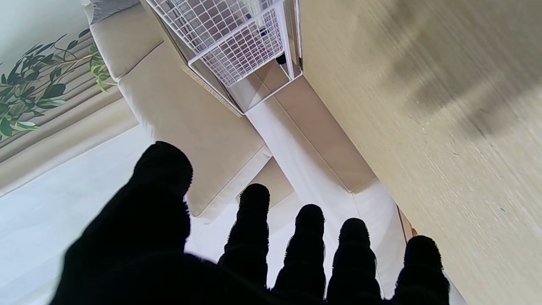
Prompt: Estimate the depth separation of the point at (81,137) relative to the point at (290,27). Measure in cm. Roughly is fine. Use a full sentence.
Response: The camera's distance to the point at (81,137) is greater than its distance to the point at (290,27) by 24 cm.

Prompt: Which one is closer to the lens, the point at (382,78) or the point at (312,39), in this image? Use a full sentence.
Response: Of the point at (382,78) and the point at (312,39), the shallower in depth is the point at (382,78).

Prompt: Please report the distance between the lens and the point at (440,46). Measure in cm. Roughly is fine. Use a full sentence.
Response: Along the camera's viewing axis, the point at (440,46) is 14 cm out.

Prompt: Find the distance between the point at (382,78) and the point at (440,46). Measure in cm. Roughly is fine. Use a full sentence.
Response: The actual distance between the point at (382,78) and the point at (440,46) is close to 7 cm.

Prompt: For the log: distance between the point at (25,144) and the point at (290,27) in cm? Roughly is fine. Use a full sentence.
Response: From the point at (25,144) to the point at (290,27) it is 70 cm.

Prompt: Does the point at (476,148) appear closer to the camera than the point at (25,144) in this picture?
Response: Yes.

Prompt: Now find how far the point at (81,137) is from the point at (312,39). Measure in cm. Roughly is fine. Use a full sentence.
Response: The Euclidean distance from the point at (312,39) to the point at (81,137) measures 62 cm.

